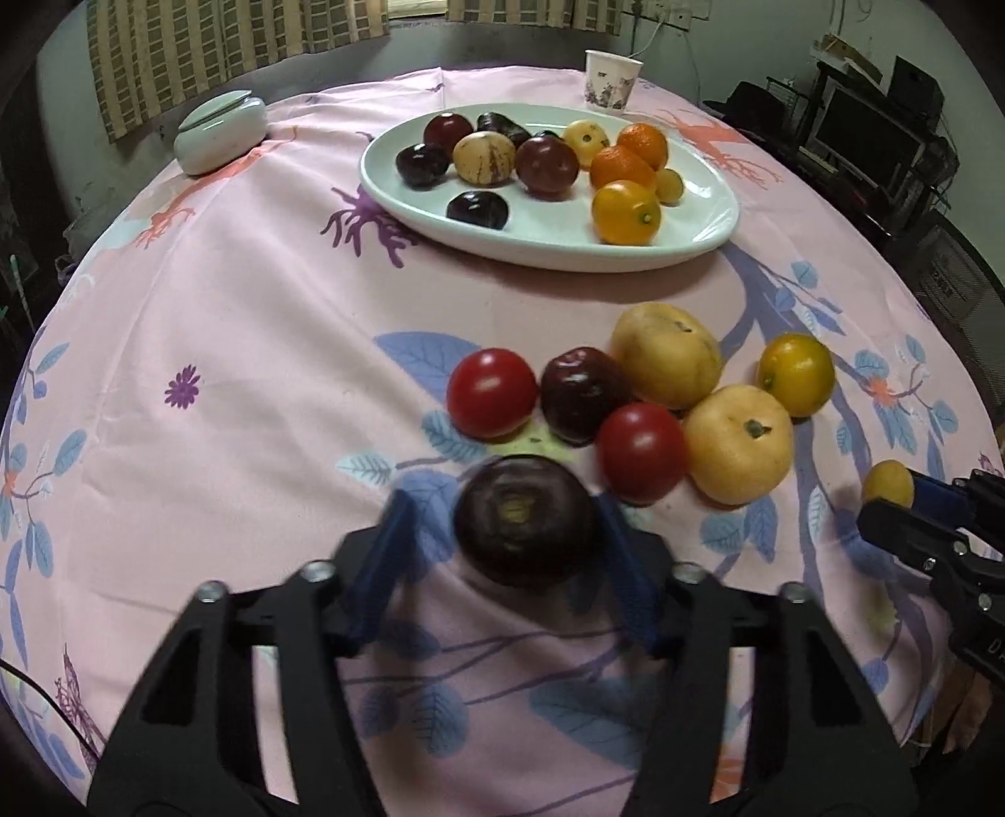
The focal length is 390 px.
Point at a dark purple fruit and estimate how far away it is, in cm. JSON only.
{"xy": [524, 528], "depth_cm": 9.7}
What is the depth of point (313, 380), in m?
0.150
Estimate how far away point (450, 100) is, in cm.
38.0
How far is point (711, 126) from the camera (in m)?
0.368
